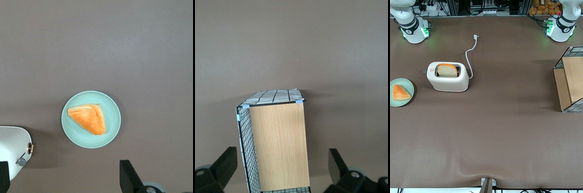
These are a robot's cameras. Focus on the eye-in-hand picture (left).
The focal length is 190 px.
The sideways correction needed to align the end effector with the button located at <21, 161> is fifteen centimetres to the left.
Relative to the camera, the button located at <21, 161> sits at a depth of fifty-three centimetres.
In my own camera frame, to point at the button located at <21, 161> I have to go down.
